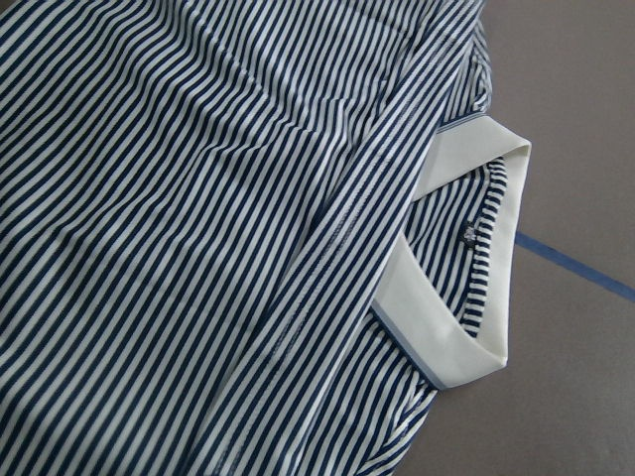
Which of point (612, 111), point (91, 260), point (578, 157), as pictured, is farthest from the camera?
point (612, 111)

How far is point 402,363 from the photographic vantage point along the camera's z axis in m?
0.260

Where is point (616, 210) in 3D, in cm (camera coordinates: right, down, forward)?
(22.9, -2.0, 35.2)

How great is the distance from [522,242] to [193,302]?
0.223 metres

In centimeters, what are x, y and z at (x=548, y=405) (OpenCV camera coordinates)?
(14.1, 10.4, 28.2)

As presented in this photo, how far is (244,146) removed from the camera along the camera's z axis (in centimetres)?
27.7

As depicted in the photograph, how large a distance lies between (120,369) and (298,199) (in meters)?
0.133

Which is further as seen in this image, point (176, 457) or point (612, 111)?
point (612, 111)

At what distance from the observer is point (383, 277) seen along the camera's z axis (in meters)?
0.273

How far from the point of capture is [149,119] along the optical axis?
10.66 inches

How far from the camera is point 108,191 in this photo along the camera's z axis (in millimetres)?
253

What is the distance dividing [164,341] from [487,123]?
0.845ft

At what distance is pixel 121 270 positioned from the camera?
23.6cm

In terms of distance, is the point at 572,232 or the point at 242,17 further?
the point at 572,232

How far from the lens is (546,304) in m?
0.306

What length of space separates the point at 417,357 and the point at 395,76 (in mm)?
194

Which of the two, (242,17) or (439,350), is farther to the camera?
(242,17)

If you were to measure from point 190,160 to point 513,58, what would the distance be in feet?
0.920

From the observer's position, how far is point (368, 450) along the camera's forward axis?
0.240 meters

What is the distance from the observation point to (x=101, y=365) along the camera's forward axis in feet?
0.723

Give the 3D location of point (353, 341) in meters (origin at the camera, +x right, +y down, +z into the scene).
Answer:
(0.020, 0.059, 0.259)

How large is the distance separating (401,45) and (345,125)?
8.9 centimetres

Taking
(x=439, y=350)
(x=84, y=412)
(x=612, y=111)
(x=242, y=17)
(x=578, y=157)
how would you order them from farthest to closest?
(x=612, y=111), (x=578, y=157), (x=242, y=17), (x=439, y=350), (x=84, y=412)
